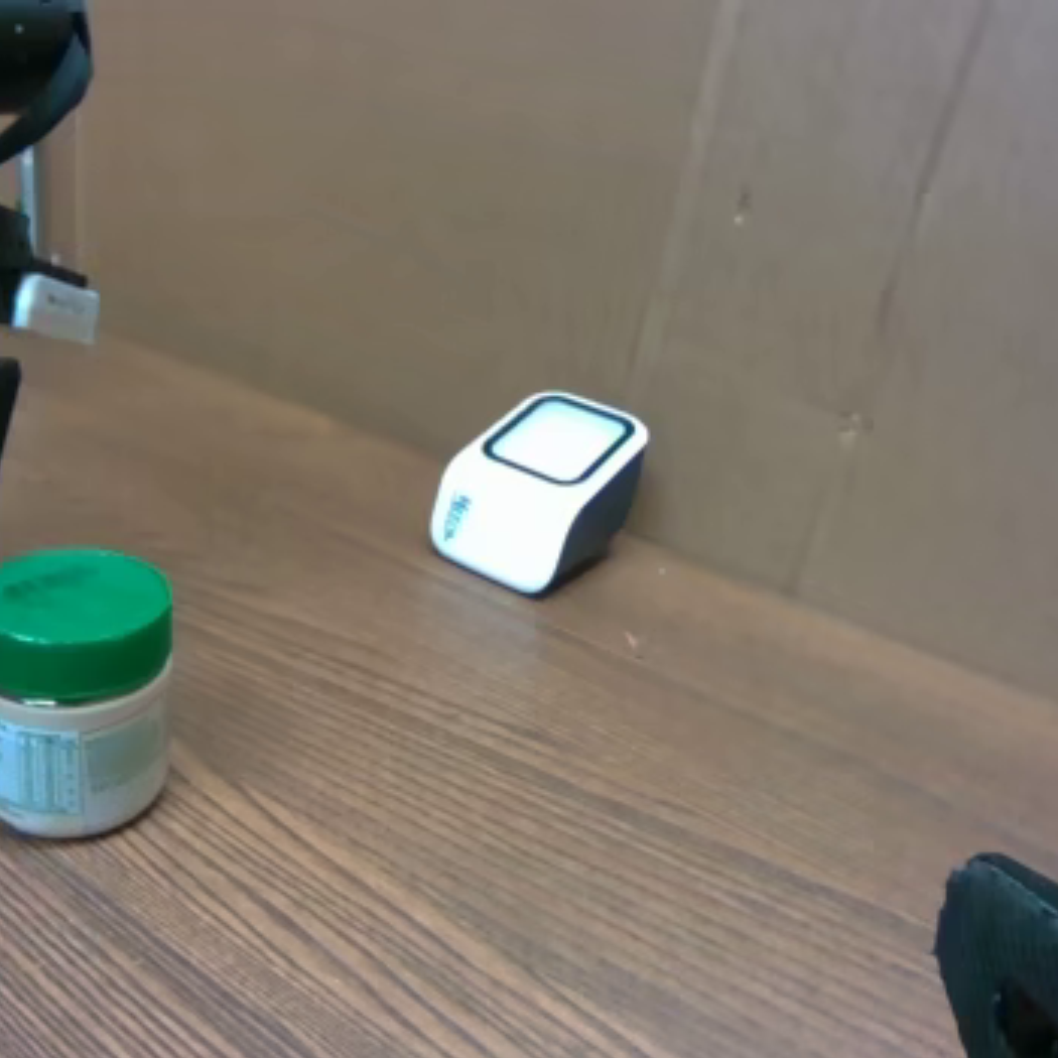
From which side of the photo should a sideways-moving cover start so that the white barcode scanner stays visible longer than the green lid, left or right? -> left
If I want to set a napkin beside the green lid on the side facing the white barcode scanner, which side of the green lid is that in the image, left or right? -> right
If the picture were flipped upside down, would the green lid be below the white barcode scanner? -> no
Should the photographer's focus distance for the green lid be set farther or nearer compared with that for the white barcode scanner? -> nearer
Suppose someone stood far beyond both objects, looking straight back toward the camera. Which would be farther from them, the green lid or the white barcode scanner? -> the green lid
